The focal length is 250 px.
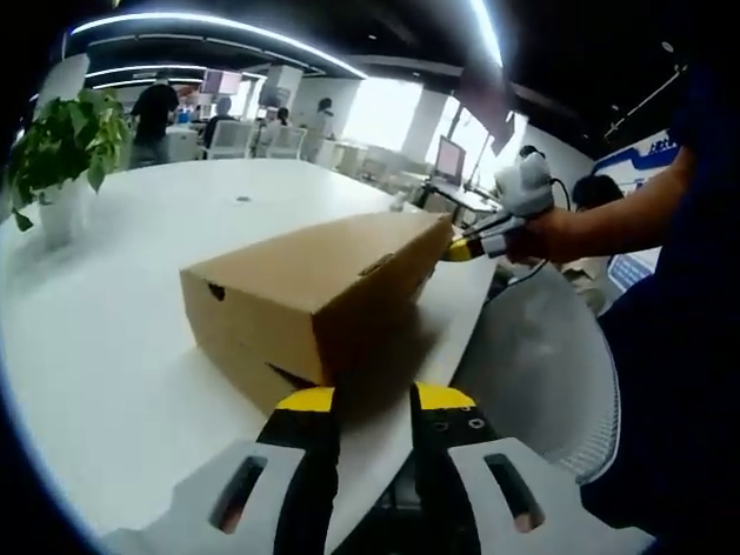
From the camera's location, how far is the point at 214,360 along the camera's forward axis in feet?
0.633

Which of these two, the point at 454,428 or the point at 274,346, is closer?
the point at 454,428

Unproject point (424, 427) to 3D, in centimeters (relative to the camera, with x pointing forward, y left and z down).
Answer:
(7.4, -1.8, 5.2)

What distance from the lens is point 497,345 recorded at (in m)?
0.315

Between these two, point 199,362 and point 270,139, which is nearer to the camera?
point 199,362

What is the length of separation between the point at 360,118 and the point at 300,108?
1.890 meters

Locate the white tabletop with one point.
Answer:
(98,325)

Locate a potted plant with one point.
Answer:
(62, 148)

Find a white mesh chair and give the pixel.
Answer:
(539, 372)

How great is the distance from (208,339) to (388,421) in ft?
0.583

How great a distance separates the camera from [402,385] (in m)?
0.253

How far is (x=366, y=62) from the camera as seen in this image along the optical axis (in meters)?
3.777

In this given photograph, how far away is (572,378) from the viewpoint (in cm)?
15.7

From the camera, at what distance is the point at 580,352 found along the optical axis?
0.176m

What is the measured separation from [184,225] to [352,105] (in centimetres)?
568.5

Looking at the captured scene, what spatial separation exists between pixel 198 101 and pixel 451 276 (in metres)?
3.898

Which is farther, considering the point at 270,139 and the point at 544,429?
the point at 270,139

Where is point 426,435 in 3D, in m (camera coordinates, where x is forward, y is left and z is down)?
(0.069, -0.018, 0.053)

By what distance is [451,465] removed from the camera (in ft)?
0.170

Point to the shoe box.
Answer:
(304,295)

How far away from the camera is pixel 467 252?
31.0cm
